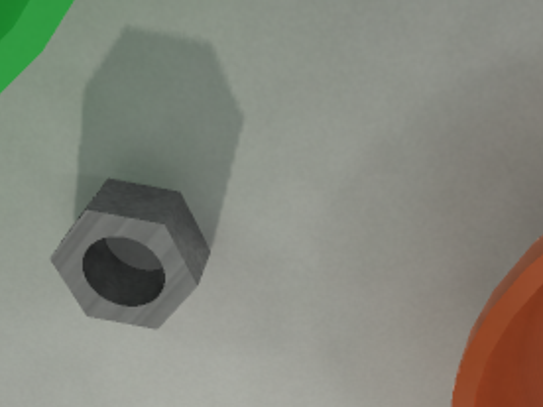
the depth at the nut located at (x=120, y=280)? I'd say 12.6 cm.
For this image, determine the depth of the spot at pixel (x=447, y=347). I'd say 12.9 cm.
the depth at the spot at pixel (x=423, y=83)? Its depth is about 10.8 cm.
